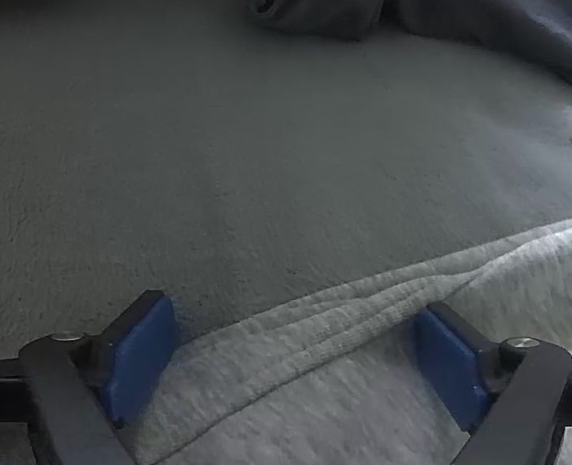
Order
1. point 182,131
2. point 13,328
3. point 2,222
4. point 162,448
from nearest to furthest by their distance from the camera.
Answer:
point 162,448
point 13,328
point 2,222
point 182,131

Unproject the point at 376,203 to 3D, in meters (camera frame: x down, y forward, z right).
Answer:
(-0.009, 0.194, 0.029)

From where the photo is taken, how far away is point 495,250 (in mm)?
170

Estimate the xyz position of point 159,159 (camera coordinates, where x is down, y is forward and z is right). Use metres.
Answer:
(-0.023, 0.195, -0.041)

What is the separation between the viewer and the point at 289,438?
0.13 m

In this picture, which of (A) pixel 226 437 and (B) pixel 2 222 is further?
(B) pixel 2 222

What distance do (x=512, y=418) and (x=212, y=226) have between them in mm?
117

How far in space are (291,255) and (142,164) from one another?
0.06 m

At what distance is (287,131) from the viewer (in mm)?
214

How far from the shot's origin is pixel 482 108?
244 millimetres

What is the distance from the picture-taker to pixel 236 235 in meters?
0.18

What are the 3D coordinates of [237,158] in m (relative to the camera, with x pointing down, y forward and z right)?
(-0.024, 0.201, -0.016)

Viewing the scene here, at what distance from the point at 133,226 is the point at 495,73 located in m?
0.18

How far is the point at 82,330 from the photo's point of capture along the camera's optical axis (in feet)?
0.48

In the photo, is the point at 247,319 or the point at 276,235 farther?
the point at 276,235

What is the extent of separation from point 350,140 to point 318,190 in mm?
31

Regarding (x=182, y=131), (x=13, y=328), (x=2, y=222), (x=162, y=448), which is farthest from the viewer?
(x=182, y=131)

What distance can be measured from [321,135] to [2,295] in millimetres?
121

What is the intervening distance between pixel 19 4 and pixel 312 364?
0.23 m

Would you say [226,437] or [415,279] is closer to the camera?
[226,437]

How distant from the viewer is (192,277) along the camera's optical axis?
0.538 ft

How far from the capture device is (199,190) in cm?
18.8

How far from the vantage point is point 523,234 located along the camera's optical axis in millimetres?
181
